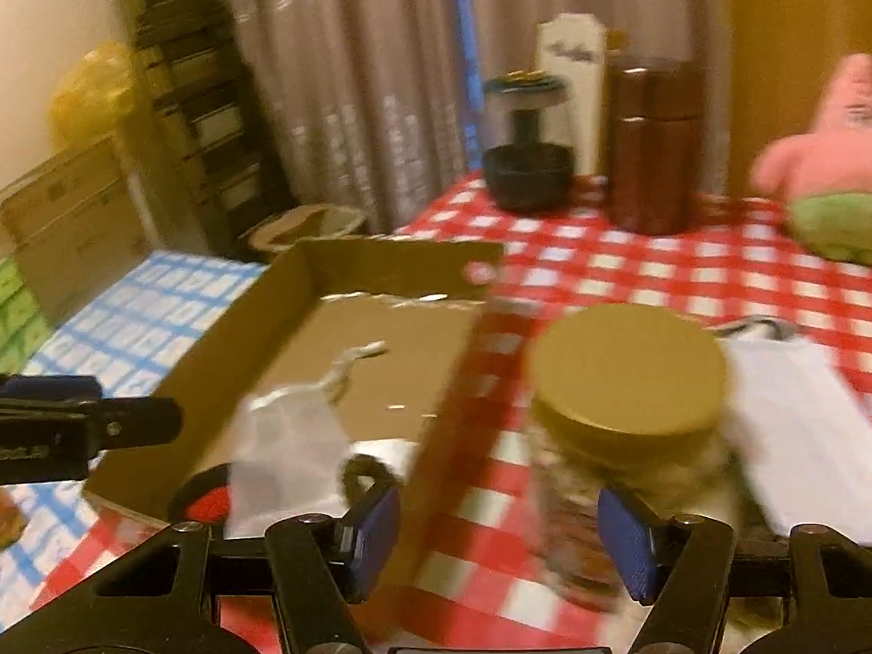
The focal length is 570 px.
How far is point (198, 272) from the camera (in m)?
1.322
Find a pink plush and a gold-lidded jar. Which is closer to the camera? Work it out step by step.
Pink plush: pixel (847, 154), depth ≈ 48.7 cm
Gold-lidded jar: pixel (628, 385), depth ≈ 23.0 cm
Comparison: 23.0 < 48.7
Closer: gold-lidded jar
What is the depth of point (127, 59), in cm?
142.2
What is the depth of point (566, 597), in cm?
29.0
